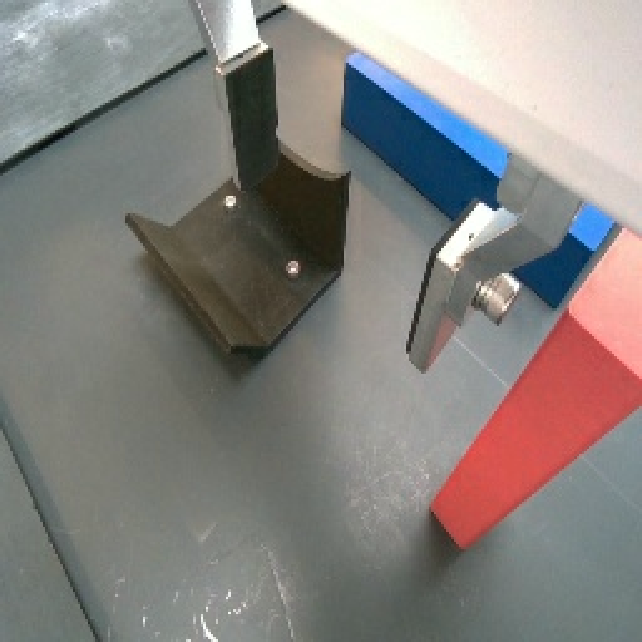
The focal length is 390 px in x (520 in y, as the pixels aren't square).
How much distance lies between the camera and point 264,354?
27.4cm

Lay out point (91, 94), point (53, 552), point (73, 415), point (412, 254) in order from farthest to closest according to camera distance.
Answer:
point (91, 94) > point (412, 254) > point (73, 415) > point (53, 552)

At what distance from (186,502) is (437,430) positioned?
0.522ft

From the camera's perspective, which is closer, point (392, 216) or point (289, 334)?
point (289, 334)

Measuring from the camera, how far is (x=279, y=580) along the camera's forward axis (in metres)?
0.214

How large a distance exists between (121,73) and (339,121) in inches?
8.82

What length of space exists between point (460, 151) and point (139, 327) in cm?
25.9

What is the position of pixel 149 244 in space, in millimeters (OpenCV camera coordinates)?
(-113, -39, 268)

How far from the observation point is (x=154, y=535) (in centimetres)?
22.3

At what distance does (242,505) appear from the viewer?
231mm

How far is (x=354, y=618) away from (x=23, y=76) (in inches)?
16.70

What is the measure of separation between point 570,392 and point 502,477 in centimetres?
5.4

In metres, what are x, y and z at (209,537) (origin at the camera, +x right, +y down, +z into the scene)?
(-0.060, 0.093, 0.223)

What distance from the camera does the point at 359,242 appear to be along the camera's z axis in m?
0.320

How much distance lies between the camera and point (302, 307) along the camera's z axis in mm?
284

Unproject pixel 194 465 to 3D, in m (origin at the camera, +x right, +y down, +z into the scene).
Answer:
(-0.074, 0.067, 0.241)

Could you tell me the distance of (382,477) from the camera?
0.238 meters

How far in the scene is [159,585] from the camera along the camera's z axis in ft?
0.697

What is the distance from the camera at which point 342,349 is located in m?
0.276

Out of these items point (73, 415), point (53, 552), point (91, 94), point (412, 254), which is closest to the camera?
point (53, 552)

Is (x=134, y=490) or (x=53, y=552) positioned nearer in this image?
(x=53, y=552)

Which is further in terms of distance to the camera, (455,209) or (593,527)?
(455,209)

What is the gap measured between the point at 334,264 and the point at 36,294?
0.228 metres
